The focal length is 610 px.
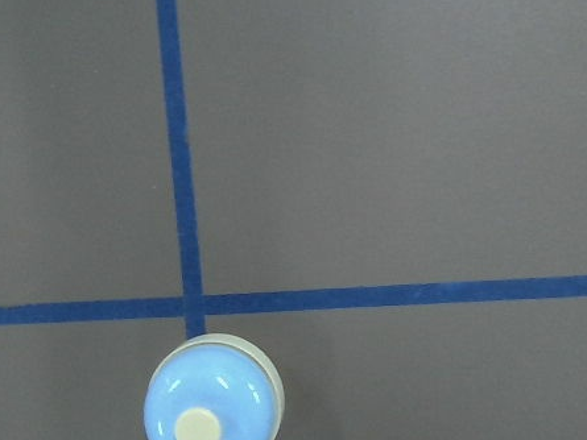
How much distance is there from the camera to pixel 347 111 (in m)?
0.295

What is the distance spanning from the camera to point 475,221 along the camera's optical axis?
0.951 feet

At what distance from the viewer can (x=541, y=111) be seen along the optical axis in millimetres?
287

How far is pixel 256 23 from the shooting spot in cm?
29.9

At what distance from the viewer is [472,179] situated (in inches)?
11.41

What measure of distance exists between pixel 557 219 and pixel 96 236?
225mm

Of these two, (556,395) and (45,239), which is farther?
(45,239)

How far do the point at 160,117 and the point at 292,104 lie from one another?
0.066m

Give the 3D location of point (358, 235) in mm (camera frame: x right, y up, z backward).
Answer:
(31, -7, -295)

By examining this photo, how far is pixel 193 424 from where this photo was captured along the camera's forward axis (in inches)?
10.13

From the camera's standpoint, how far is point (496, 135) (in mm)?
289

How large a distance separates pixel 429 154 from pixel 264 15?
106 mm

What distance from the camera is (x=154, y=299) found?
0.999ft

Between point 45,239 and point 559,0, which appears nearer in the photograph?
point 559,0

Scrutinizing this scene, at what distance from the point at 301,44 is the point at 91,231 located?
140 millimetres

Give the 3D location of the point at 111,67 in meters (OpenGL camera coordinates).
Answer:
(-0.091, 0.076, -0.306)

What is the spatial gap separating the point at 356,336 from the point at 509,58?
15.2 cm

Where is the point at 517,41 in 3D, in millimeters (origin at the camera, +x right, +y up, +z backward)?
(107, 85, -287)

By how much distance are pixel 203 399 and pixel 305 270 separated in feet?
0.254

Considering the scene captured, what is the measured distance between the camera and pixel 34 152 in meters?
0.310
